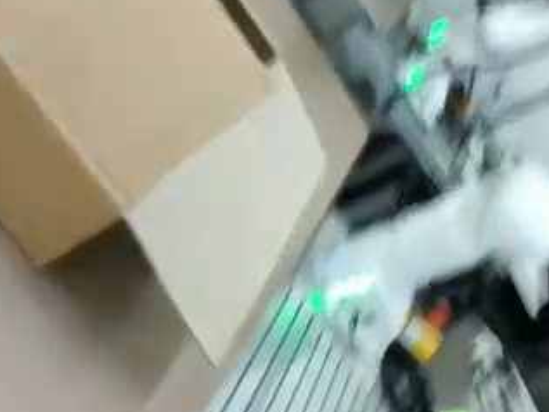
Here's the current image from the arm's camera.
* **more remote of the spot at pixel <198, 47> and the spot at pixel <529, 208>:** spot at pixel <529, 208>
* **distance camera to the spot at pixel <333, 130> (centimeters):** 94.9
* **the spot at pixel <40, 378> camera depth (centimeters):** 38.7
